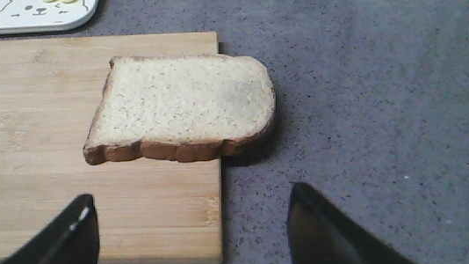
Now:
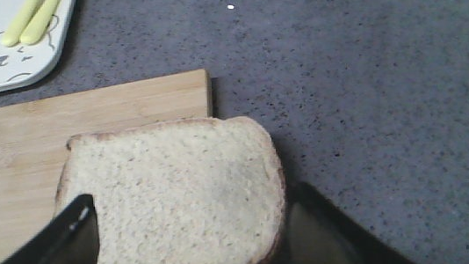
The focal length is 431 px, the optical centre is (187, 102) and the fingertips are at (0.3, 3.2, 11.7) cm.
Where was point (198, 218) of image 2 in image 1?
[213, 109]
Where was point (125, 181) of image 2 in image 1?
[157, 86]
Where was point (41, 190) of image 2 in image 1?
[84, 92]
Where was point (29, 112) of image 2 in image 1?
[71, 44]
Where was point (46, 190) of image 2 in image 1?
[88, 93]
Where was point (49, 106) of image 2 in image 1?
[88, 42]
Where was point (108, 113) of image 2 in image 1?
[138, 50]
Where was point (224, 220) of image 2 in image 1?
[232, 111]
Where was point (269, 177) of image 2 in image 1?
[264, 91]
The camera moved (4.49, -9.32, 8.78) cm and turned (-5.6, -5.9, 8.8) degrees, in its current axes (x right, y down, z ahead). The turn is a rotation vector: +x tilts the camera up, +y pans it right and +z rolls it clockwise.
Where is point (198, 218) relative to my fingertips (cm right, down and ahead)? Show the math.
Match in image 1: (213, 109)
Lens distortion: small
With the camera's turn undone = (213, 109) rotated by (5.6, 5.9, -8.8) degrees = (256, 59)
Disparity in y = 59 − 218 = -159 px
Pixels from centre = 59 − 102 = -43 px
Depth = (focal length × move down − pixels from centre × move ahead) ÷ disparity = (431 × (-9.32) − (-43) × 8.78) ÷ (-159) = (-4016.92 − (-377.54)) ÷ (-159) = -3639.38 ÷ (-159) = 22.9 cm
Right of the camera = (x − centre x) × depth ÷ focal length = (198 − 187) × 22.9 ÷ 431 = 0.6 cm
Down from the camera = (y − centre y) × depth ÷ focal length = (218 − 102) × 22.9 ÷ 431 = 6.2 cm
From the fingertips = (right, down, depth) − fingertips = (0.6, 6.2, 22.9) − (0.3, 3.2, 11.7) = (0.3, 3.0, 11.2) cm
Is that point where the fingertips would close? no
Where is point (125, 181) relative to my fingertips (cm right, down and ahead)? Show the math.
Match in image 1: (157, 86)
Lens distortion: small
With the camera's turn undone = (157, 86) rotated by (5.6, 5.9, -8.8) degrees = (196, 45)
Disparity in y = 45 − 181 = -136 px
Pixels from centre = 45 − 102 = -57 px
Depth = (focal length × move down − pixels from centre × move ahead) ÷ disparity = (431 × (-9.32) − (-57) × 8.78) ÷ (-136) = (-4016.92 − (-500.46)) ÷ (-136) = -3516.46 ÷ (-136) = 25.9 cm
Right of the camera = (x − centre x) × depth ÷ focal length = (125 − 187) × 25.9 ÷ 431 = -3.7 cm
Down from the camera = (y − centre y) × depth ÷ focal length = (181 − 102) × 25.9 ÷ 431 = 4.7 cm
From the fingertips = (right, down, depth) − fingertips = (-3.7, 4.7, 25.9) − (0.3, 3.2, 11.7) = (-4.0, 1.5, 14.2) cm
Is that point where the fingertips would close? no
